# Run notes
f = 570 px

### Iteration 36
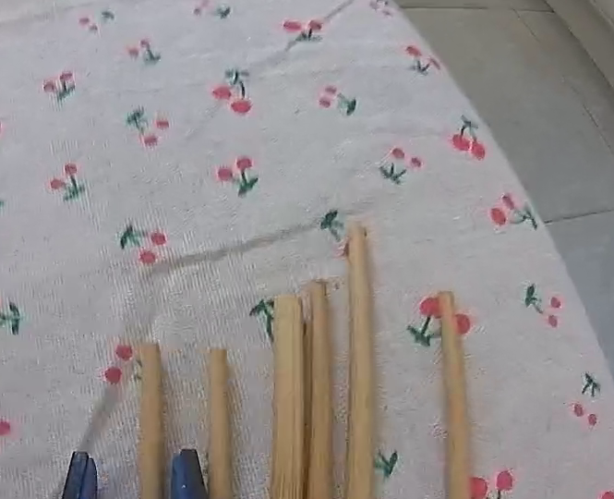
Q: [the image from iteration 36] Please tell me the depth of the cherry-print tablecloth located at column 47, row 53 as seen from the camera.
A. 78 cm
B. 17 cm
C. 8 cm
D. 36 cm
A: B

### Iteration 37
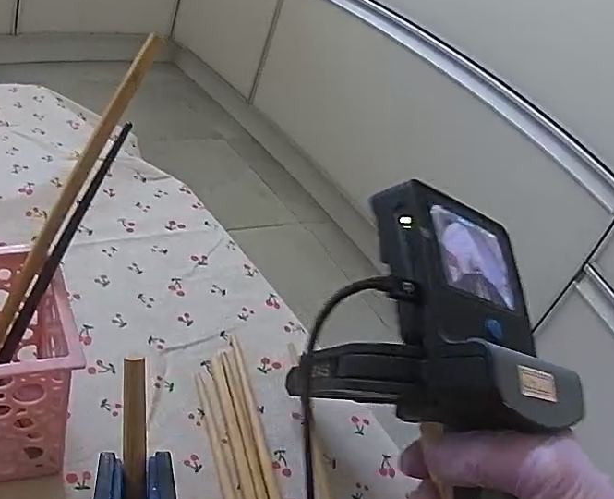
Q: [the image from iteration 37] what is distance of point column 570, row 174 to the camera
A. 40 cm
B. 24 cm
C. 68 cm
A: C
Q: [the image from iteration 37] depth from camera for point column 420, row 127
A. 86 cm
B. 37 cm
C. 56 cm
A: A
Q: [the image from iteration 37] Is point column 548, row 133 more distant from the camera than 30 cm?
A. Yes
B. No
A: A
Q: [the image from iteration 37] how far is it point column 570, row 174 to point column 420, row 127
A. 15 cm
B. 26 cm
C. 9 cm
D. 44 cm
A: B
